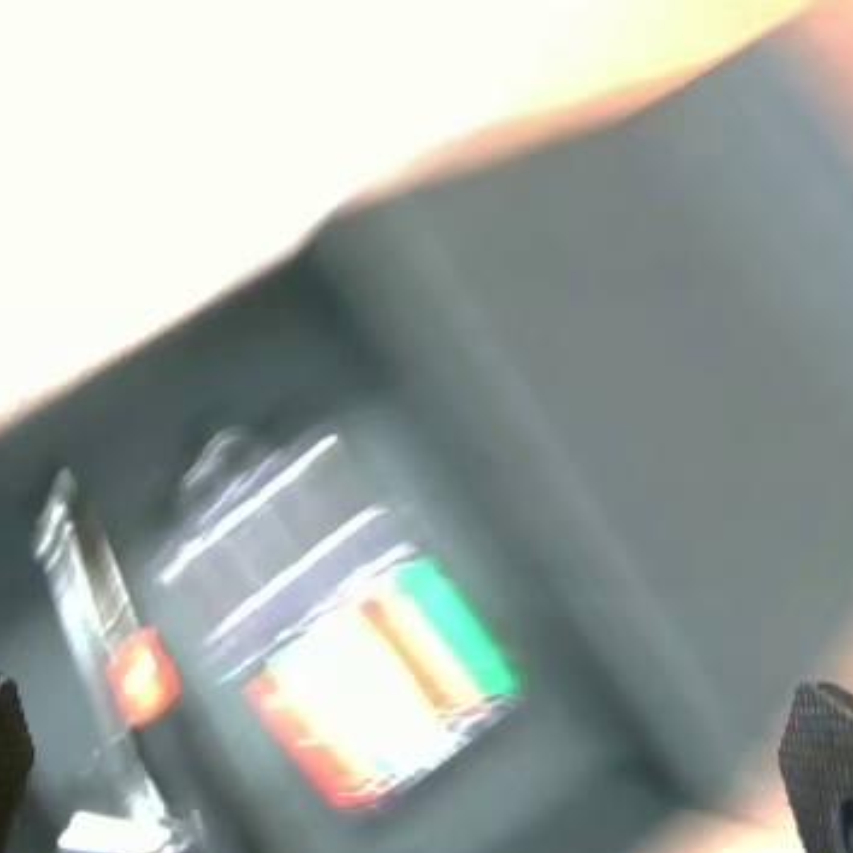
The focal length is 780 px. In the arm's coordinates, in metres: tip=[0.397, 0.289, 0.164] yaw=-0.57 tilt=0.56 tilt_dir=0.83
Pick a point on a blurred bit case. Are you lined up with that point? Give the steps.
Blurred bit case: pixel (355, 639)
Spot straight below the gripper: (353, 594)
Offset right in the picture ≈ 0.001 m
Offset up in the picture ≈ -0.016 m
Picture right, in the arm's axes = (cos(yaw), sin(yaw)) = (cos(-0.57), sin(-0.57)) = (0.842, -0.540)
Picture up, in the arm's axes = (-sin(yaw), cos(yaw)) = (0.540, 0.842)
Move = offset right · picture right + offset up · picture up = 0.001 · (0.842, -0.540) + (-0.016) · (0.540, 0.842) = (-0.008, -0.014) m
Goal = tip + move = (0.397, 0.289) + (-0.008, -0.014) = (0.389, 0.275) m
Distance to move = √((-0.008)² + (-0.014)²) = 0.016 m
Lined up (within 0.02 m)? 0.016 < 0.02, so yes
